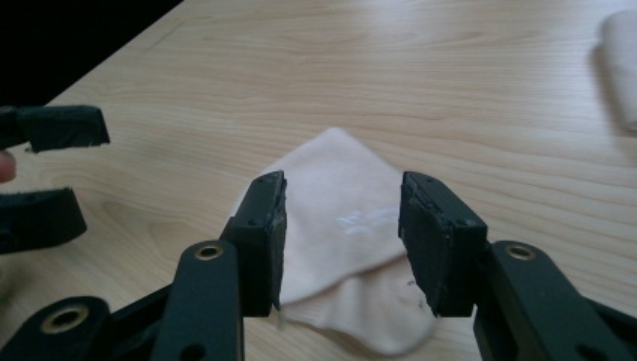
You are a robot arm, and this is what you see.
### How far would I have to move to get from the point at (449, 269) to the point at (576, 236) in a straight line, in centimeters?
It's about 9.4 centimeters.

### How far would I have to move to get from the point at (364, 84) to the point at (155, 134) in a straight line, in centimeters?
It's about 18.2 centimeters.

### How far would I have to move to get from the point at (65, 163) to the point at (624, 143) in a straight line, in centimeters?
It's about 40.2 centimeters.

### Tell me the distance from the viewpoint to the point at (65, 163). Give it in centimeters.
The point at (65, 163) sits about 29.7 centimeters away.

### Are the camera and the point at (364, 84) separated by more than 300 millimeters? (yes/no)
no

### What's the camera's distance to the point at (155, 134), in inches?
11.1 inches or so.

